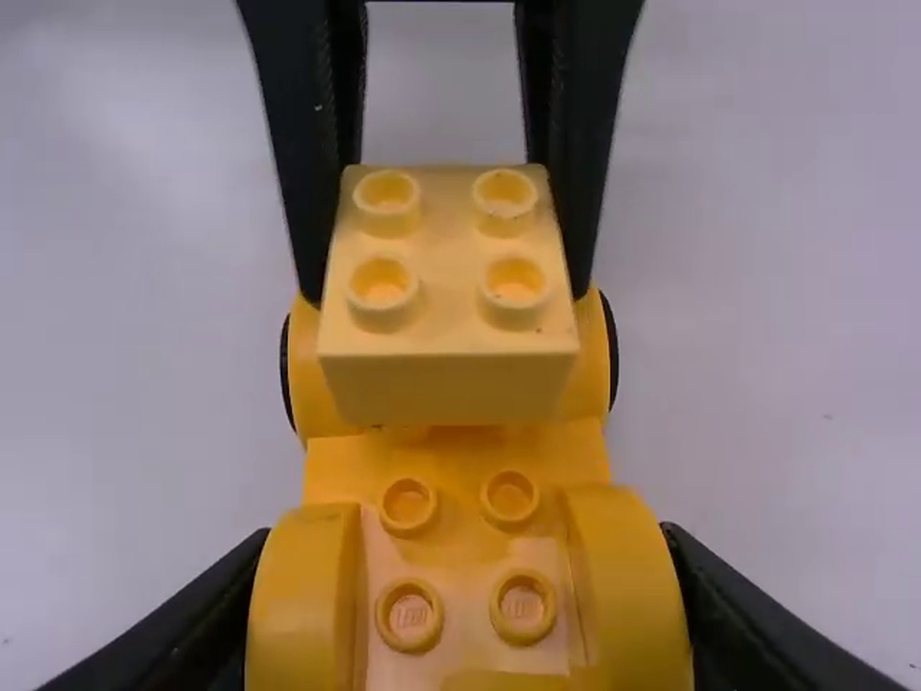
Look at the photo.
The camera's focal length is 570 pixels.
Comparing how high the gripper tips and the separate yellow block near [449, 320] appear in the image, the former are lower.
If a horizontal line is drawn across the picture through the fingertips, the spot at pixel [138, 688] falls below it.
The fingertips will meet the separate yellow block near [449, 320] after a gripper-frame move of 2 millimetres left, 46 millimetres up and 5 millimetres back.
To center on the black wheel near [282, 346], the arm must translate left.
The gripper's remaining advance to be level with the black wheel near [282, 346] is 19 millimetres.
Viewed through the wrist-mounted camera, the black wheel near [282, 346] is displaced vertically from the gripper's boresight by 31 millimetres up.
